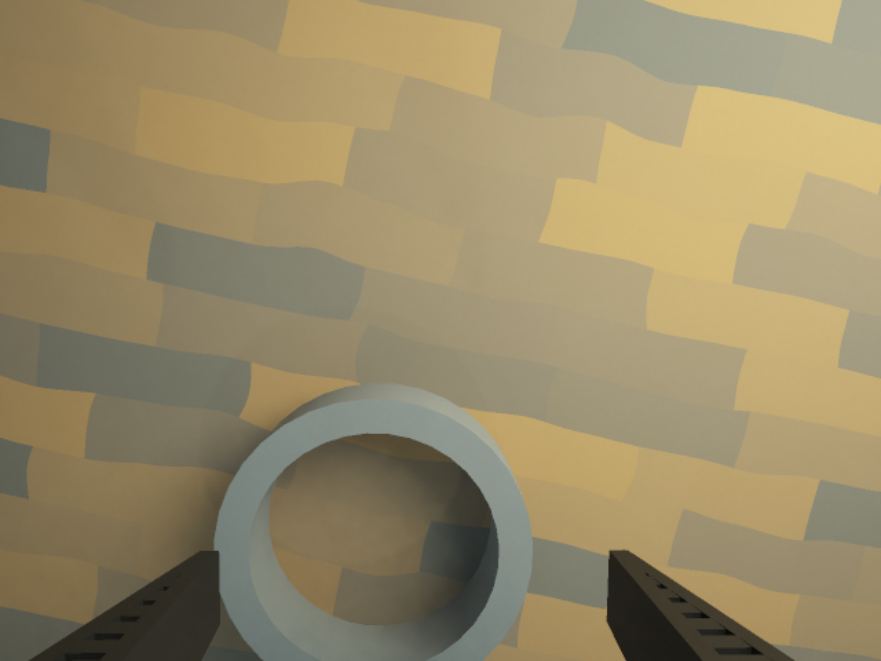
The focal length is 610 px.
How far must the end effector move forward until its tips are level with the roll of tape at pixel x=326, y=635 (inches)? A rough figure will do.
2 inches more.
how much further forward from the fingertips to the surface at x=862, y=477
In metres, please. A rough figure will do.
The surface at x=862, y=477 is 0.07 metres ahead.
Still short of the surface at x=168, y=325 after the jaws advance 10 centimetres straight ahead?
No.
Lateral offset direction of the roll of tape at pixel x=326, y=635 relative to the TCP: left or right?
Left for the roll of tape at pixel x=326, y=635.
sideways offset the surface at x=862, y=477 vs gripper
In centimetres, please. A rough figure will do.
Just about 15 centimetres to the right.
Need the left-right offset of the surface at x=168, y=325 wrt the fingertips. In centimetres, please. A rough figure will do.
Probably 8 centimetres to the left.
